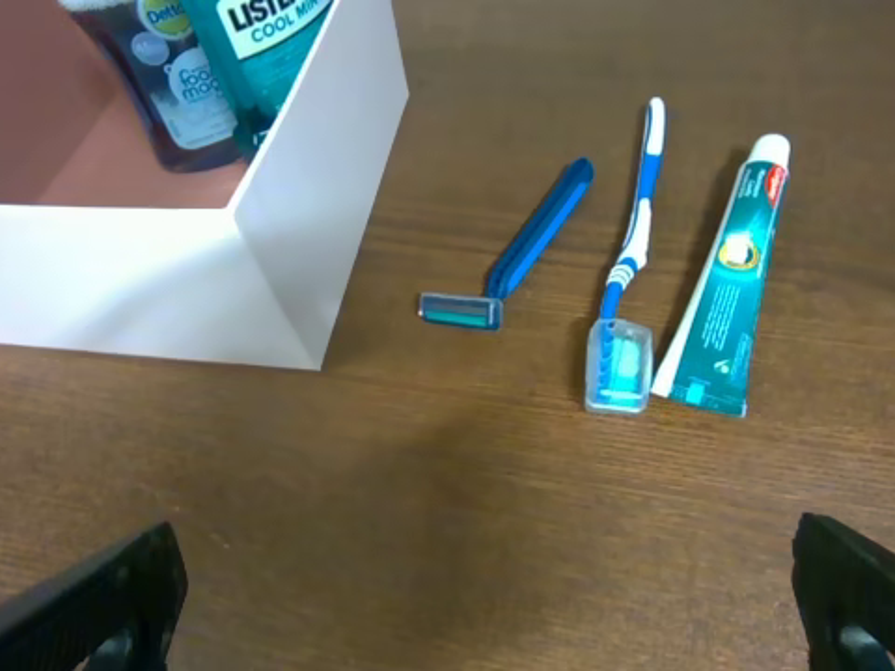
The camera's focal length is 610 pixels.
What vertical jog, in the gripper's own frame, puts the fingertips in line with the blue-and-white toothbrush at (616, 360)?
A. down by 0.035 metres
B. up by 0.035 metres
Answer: A
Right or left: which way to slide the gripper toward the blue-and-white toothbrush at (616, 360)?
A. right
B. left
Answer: A
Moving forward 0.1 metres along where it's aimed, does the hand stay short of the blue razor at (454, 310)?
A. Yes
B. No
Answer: A
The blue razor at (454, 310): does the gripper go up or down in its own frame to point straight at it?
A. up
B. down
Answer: B
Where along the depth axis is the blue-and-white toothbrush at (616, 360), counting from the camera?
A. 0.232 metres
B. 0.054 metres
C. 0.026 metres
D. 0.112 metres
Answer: A
